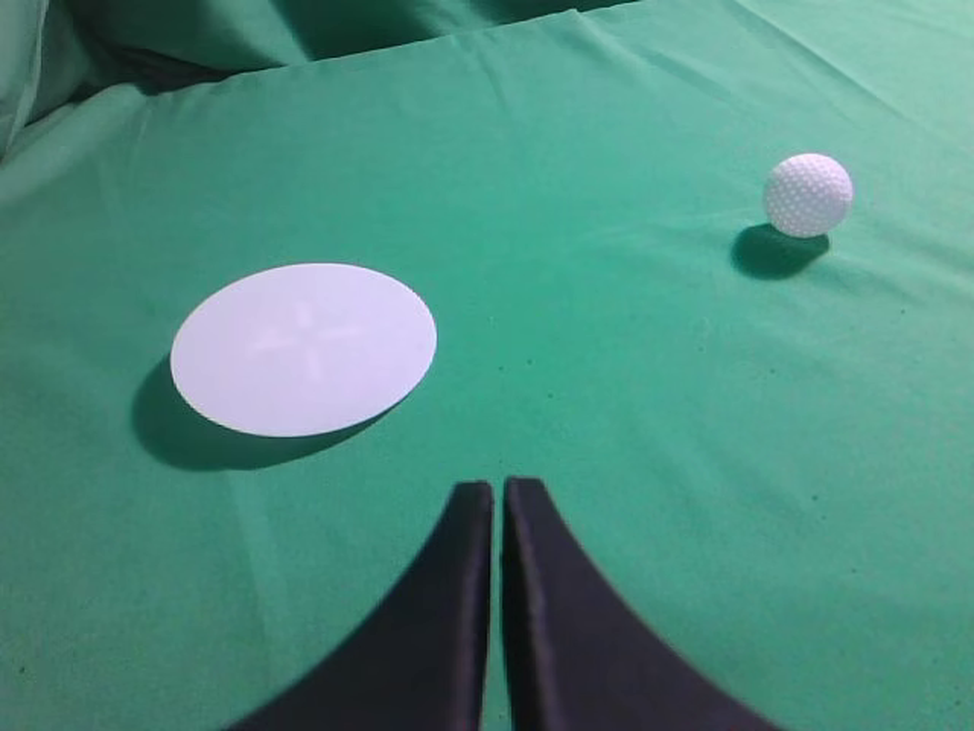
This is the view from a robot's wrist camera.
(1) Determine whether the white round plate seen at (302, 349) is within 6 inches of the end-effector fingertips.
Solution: nope
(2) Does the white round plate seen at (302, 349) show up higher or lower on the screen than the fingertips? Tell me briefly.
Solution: The white round plate seen at (302, 349) is higher in the 2D image.
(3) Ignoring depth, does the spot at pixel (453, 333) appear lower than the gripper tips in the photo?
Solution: Nope.
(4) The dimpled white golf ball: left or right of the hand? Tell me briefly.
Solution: Right, judging by the image.
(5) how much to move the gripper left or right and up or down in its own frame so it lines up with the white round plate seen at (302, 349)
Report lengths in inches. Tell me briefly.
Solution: The gripper should go 3 inches left and 2 inches down.
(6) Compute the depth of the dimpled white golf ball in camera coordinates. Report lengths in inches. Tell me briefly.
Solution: 14 inches.
